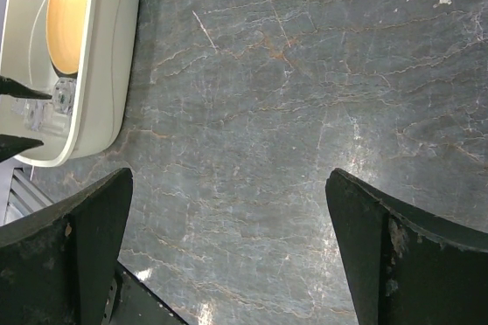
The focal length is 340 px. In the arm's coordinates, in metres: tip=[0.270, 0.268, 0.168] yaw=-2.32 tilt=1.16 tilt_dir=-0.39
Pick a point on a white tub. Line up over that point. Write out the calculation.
White tub: at (110, 17)
Going straight down, the gripper lands at: (351, 180)
Gap right in the image ~ -0.256 m
Gap up in the image ~ 0.199 m
Image right, in the arm's axes = (cos(yaw), sin(yaw)) = (cos(-2.32), sin(-2.32)) = (-0.681, -0.732)
Image up, in the arm's axes = (-sin(yaw), cos(yaw)) = (0.732, -0.681)
Move = gap right * image right + gap up * image up = -0.256 * (-0.681, -0.732) + 0.199 * (0.732, -0.681) = (0.320, 0.052) m
Goal = tip + move = (0.270, 0.268) + (0.320, 0.052) = (0.590, 0.320) m
Length of the move = sqrt(0.320**2 + 0.052**2) = 0.324 m
Lined up to begin with (within 0.02 m)? 0.324 >= 0.02, so no
